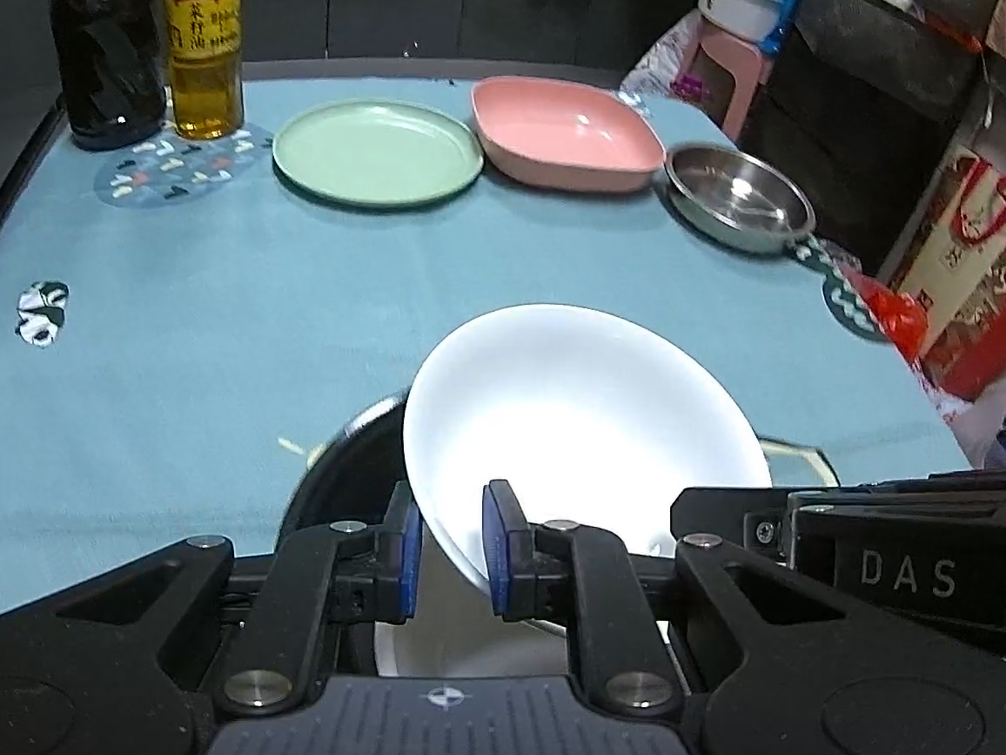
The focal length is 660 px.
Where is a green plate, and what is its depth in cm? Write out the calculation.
Pixel: (377, 151)
Edge pixels: (271, 150), (483, 161)
Size in pixels = √((483 − 271)² + (161 − 150)²) = 212 px
Actual size ≈ 14.6 cm
Distance = focal length × actual size / size in pixels = 660 × 14.6 / 212 = 45.5 cm
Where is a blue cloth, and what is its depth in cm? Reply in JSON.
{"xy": [272, 303], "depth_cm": 33.5}
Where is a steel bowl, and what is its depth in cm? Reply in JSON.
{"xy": [742, 194], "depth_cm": 47.3}
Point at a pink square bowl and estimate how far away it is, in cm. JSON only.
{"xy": [568, 133], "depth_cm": 49.8}
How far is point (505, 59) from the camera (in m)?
1.62
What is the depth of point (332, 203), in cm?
40.2
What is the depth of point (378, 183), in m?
0.42
